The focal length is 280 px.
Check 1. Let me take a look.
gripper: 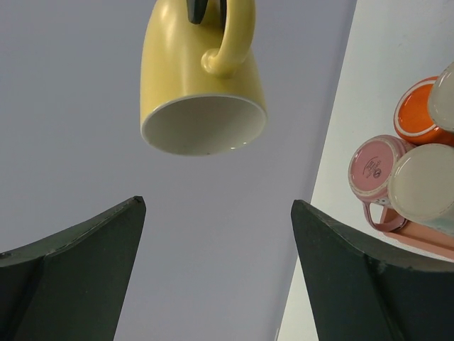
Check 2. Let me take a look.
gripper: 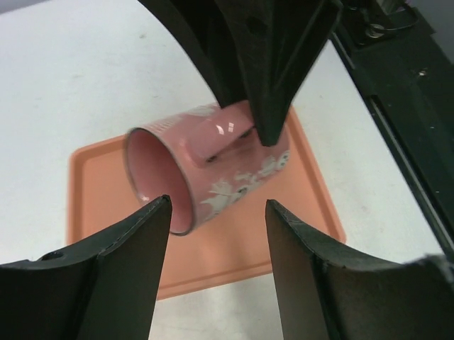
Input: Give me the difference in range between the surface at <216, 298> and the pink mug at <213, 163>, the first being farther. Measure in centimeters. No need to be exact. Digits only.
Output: 17
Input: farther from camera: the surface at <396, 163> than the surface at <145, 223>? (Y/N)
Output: Y
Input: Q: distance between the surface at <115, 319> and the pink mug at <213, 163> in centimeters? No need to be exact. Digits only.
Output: 11
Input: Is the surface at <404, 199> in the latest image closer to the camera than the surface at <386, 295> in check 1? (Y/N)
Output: N
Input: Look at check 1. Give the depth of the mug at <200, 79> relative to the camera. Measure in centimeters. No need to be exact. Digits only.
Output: 14
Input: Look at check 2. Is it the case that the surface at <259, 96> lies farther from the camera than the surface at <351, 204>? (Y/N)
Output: N
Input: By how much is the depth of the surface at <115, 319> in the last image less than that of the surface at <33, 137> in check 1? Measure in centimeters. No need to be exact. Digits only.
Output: 42
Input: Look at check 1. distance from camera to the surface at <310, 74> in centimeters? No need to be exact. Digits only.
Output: 68
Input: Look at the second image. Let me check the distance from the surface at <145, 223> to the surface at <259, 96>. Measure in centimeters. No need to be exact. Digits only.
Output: 8
